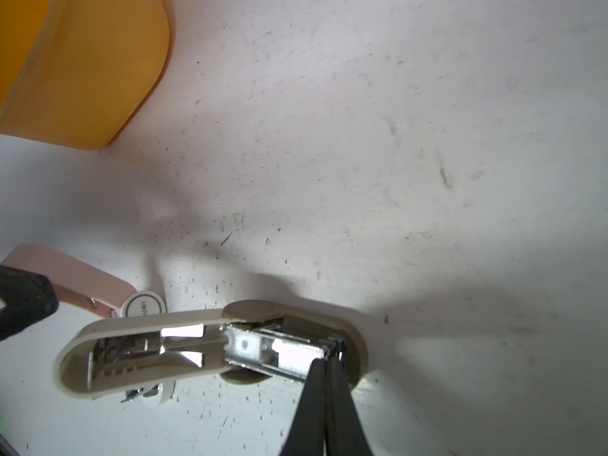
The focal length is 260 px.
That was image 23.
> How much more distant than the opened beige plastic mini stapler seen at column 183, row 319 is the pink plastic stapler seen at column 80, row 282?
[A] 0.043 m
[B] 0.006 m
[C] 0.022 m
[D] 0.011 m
A
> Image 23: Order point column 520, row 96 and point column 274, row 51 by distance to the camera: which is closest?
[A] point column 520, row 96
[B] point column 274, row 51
A
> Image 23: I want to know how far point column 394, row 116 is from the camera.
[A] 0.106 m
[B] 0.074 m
A
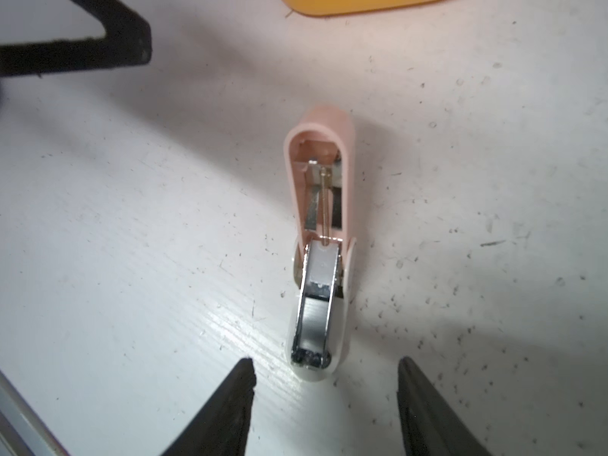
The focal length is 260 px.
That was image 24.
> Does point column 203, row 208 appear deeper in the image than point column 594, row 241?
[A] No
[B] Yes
B
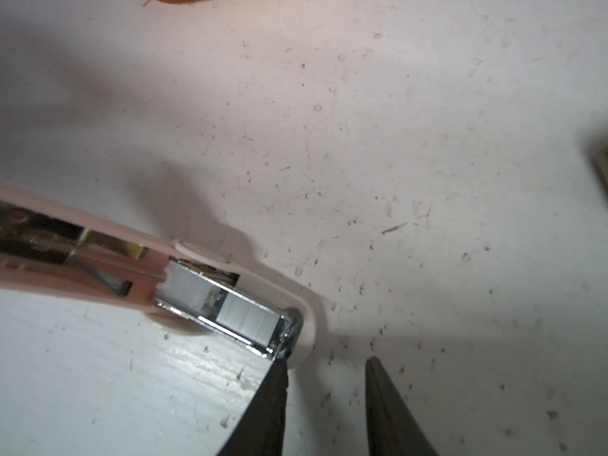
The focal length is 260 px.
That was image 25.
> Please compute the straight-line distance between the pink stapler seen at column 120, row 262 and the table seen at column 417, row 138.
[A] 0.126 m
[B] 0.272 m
A
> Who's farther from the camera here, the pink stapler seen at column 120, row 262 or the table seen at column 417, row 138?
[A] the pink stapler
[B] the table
B
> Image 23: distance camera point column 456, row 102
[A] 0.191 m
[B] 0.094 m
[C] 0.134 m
B
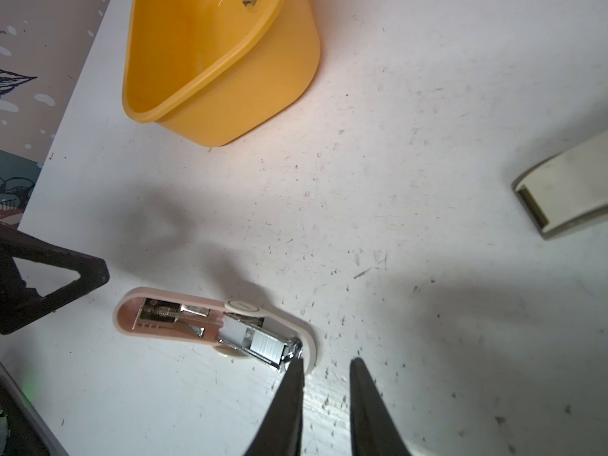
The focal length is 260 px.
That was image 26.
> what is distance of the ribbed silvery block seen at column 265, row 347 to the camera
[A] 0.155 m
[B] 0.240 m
A
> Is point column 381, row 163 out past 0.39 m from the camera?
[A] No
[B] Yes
A
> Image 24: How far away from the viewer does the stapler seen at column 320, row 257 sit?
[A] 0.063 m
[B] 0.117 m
B
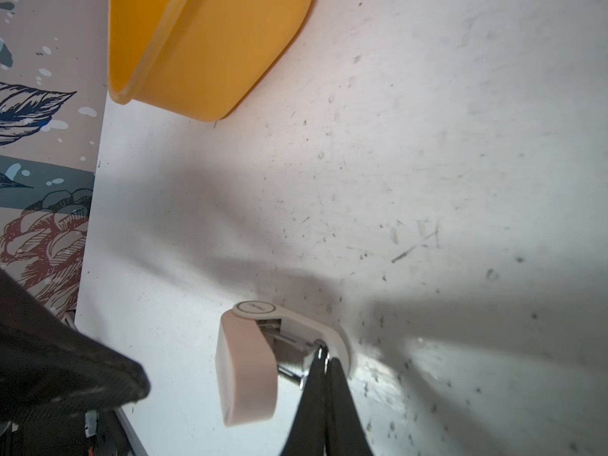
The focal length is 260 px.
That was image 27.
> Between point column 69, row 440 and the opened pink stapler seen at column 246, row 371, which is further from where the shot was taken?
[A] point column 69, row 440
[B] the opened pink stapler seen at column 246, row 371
A
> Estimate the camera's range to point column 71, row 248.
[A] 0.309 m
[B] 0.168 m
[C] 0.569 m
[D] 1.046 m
C
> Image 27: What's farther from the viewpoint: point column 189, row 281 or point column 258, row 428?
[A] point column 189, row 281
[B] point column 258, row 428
A
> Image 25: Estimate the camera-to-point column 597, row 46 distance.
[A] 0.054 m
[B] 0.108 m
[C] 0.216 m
B
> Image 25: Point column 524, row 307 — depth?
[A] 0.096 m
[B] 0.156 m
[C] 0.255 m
A
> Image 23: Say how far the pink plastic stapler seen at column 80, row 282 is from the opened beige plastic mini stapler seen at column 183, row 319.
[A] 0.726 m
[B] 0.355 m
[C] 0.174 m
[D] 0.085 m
D
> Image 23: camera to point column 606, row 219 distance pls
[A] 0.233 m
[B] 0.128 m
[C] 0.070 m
C
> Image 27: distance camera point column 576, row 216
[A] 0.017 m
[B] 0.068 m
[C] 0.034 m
B
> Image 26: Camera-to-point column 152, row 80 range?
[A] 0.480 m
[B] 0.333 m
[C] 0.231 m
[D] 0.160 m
C
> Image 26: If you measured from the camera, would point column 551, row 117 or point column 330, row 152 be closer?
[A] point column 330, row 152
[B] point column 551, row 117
B
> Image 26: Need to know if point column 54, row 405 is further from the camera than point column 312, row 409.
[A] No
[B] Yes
B
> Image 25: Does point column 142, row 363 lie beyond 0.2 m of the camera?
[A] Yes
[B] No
B
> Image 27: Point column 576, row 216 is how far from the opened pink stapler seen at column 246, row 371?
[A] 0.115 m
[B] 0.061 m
A
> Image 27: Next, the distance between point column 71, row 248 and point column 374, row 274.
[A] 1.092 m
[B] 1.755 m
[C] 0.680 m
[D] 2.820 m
C
